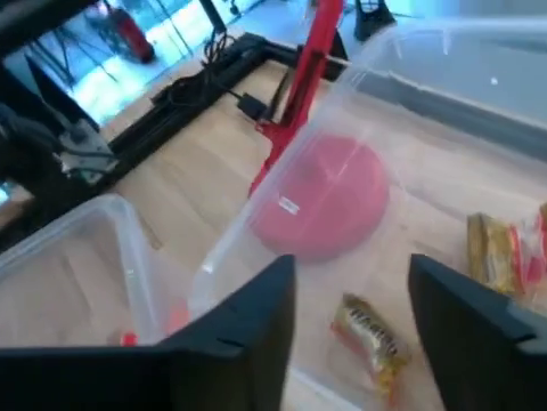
Q: Horizontally in the frame, is the hand to the right or left of the red desk lamp?
Options: right | left
A: right
Q: Moving left or right — which one takes the gripper toward the gold-wrapped candy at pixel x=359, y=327?
Options: left | right
A: right
Q: With the gold-wrapped candy as the fixed target, is the red desk lamp moved down or up in the image?
Options: up | down
A: down
Q: Along the gripper's pointing axis, does a displacement of 40 cm bring the fingertips beyond the plane level with the red desk lamp?
Options: No | Yes
A: Yes
